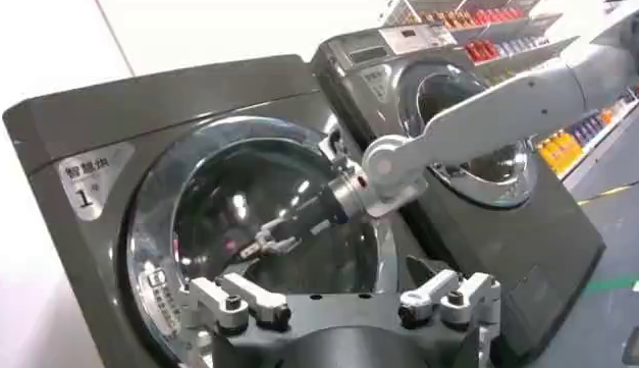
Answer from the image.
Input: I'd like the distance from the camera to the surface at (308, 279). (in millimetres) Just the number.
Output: 688
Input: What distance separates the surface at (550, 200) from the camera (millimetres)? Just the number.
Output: 1116
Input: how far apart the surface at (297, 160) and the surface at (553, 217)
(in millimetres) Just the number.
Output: 900
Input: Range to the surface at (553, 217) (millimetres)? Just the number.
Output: 1083
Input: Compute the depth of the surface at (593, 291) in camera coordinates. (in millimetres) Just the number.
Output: 956
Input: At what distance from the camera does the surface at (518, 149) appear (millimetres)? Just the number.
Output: 1150
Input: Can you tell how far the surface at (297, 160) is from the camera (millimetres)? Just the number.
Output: 715
